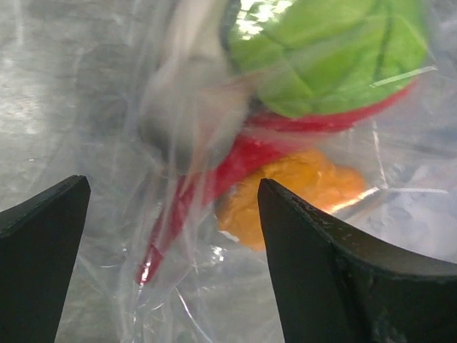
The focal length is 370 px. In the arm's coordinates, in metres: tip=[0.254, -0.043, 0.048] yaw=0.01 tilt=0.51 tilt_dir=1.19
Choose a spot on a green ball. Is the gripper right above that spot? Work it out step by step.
Green ball: pixel (327, 32)
Going straight down, the gripper lands at: (158, 139)
Gap right in the picture ≈ 0.067 m
Gap up in the picture ≈ 0.056 m
Picture right, in the arm's axes = (cos(yaw), sin(yaw)) = (cos(0.01), sin(0.01)) = (1.000, 0.010)
Picture up, in the arm's axes = (-sin(yaw), cos(yaw)) = (-0.010, 1.000)
Move = gap right × picture right + gap up × picture up = 0.067 × (1.000, 0.010) + 0.056 × (-0.010, 1.000) = (0.066, 0.057) m
Target = tip + move = (0.254, -0.043) + (0.066, 0.057) = (0.320, 0.014) m
Distance to move = √(0.066² + 0.057²) = 0.087 m
Lined up (within 0.02 m)? 0.087 ≥ 0.02, so no
